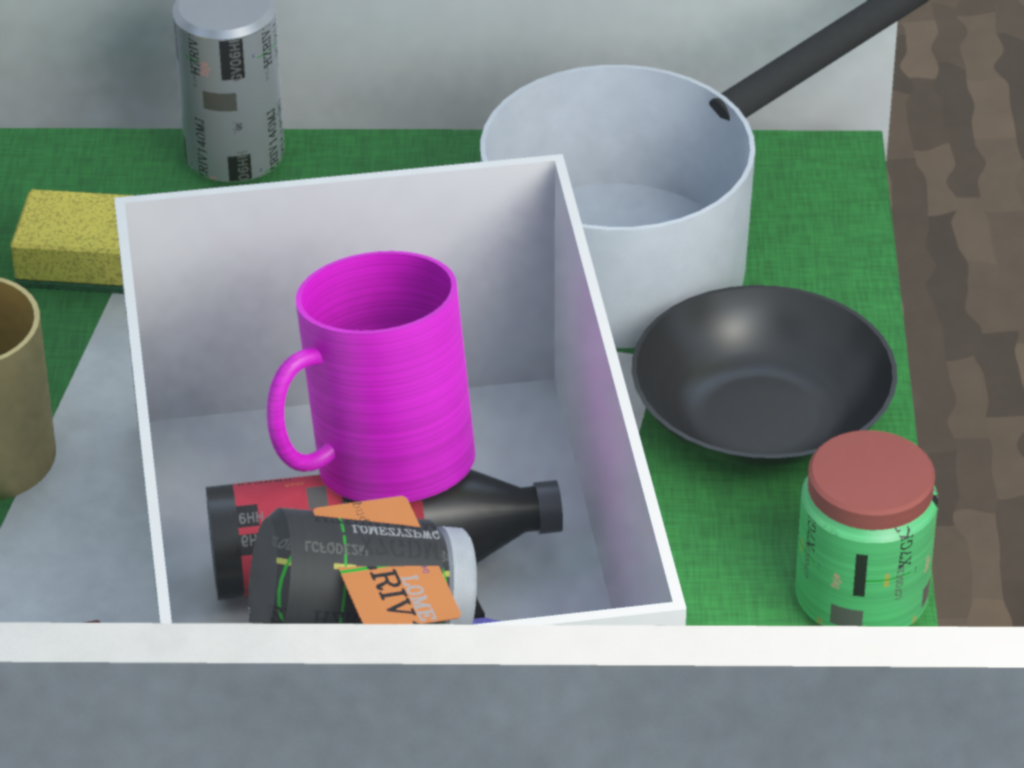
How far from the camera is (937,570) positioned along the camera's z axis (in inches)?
125.81

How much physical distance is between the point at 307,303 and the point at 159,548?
213 millimetres

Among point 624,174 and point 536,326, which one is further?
point 624,174

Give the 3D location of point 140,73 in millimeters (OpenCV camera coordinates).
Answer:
(-252, -211, 2361)

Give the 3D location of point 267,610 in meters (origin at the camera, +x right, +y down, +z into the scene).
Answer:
(-0.128, 0.118, 1.820)

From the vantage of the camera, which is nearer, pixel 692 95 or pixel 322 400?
pixel 322 400

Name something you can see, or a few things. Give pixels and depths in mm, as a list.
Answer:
- jar [866,531]: 1905 mm
- bowl [763,373]: 2126 mm

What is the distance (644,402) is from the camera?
6.737ft

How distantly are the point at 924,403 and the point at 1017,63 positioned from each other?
58.2cm

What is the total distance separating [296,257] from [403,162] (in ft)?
0.912

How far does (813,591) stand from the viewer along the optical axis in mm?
1949

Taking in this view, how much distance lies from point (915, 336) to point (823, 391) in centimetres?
135.2

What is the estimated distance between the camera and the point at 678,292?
6.994 ft

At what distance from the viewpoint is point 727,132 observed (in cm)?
219.5

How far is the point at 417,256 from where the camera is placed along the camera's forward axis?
6.365 ft

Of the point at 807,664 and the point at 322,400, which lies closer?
the point at 807,664

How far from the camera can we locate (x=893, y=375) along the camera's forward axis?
6.793ft

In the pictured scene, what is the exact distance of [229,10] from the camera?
2.217m
